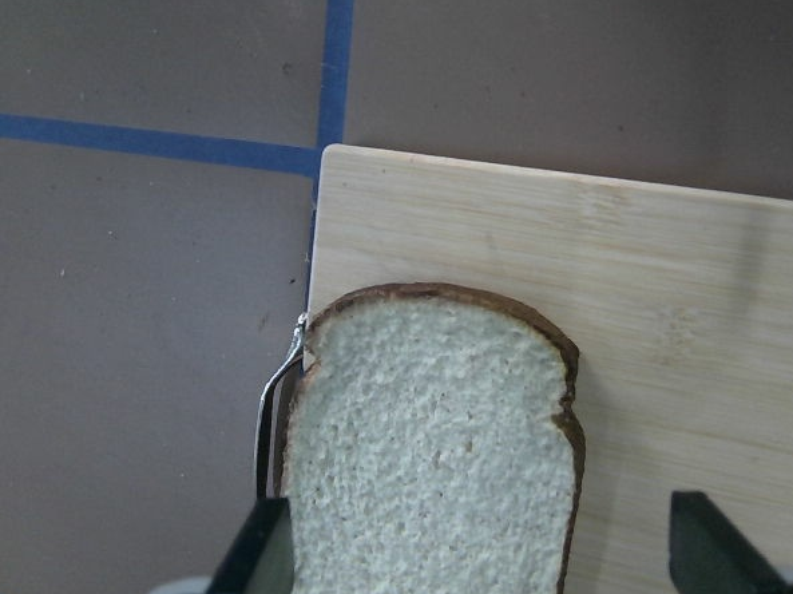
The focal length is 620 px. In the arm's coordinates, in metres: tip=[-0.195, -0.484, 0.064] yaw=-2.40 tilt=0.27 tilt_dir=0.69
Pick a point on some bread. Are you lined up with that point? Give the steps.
Bread: at (432, 476)
Spot straight below the gripper: (500, 453)
Gap right in the image: about -0.024 m
Gap up in the image: about -0.011 m
Image right, in the arm's axes = (cos(yaw), sin(yaw)) = (cos(-2.40), sin(-2.40)) = (-0.737, -0.675)
Image up, in the arm's axes = (-sin(yaw), cos(yaw)) = (0.675, -0.737)
Move = gap right * image right + gap up * image up = -0.024 * (-0.737, -0.675) + (-0.011) * (0.675, -0.737) = (0.010, 0.024) m
New position = tip + move = (-0.195, -0.484) + (0.010, 0.024) = (-0.185, -0.460) m
Distance to move = sqrt(0.010^2 + 0.024^2) = 0.026 m
Lined up (within 0.02 m)? 0.026 >= 0.02, so no
